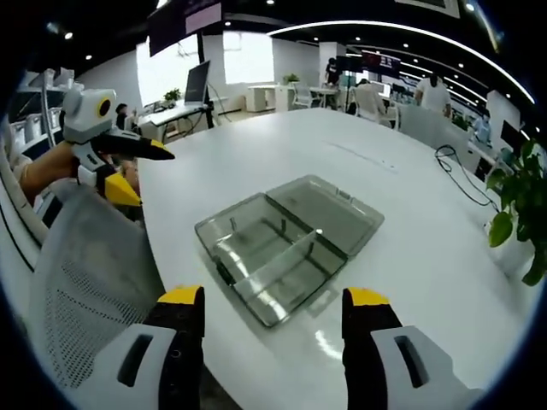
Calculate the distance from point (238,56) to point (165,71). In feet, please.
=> 6.7 feet.
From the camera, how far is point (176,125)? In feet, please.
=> 11.4 feet.
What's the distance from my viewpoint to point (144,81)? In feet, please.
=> 8.7 feet.
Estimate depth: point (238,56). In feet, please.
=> 11.8 feet.
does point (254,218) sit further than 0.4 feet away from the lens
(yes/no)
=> Yes.
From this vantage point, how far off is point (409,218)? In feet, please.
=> 0.9 feet.
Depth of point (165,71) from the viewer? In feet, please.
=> 9.2 feet.
